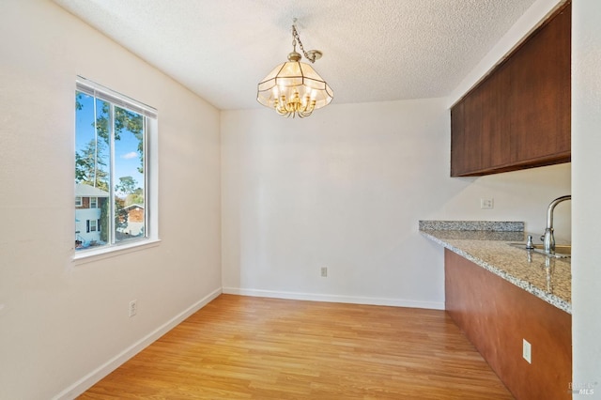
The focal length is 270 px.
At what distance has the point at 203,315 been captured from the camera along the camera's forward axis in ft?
9.74

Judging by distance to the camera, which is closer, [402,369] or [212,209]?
[402,369]

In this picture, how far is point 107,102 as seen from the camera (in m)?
2.12

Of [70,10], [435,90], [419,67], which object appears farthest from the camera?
[435,90]

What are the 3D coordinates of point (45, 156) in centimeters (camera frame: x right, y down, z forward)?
(-154, -26, 161)

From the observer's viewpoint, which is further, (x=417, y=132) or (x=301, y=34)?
(x=417, y=132)

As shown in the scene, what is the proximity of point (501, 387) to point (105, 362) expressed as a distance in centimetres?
286

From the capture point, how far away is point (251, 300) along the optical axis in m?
3.43

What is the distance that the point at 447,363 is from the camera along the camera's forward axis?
2.10 m

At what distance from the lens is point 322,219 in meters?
3.41

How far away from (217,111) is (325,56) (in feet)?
6.21

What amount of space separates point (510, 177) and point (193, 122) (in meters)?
3.58

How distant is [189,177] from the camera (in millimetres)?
2998

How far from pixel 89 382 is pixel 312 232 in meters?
2.42

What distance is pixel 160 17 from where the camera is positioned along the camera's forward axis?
5.76ft

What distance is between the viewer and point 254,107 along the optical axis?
3488mm

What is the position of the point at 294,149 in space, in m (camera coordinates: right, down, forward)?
(-0.08, -0.65, 3.46)

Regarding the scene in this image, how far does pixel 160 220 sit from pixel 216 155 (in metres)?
1.28

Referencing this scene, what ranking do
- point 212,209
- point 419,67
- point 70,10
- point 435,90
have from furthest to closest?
point 212,209, point 435,90, point 419,67, point 70,10

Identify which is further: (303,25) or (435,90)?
(435,90)

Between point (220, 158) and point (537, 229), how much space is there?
3813 mm

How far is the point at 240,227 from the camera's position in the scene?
362 centimetres

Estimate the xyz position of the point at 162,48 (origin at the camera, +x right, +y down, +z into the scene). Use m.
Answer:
(-1.10, -1.21, 2.13)
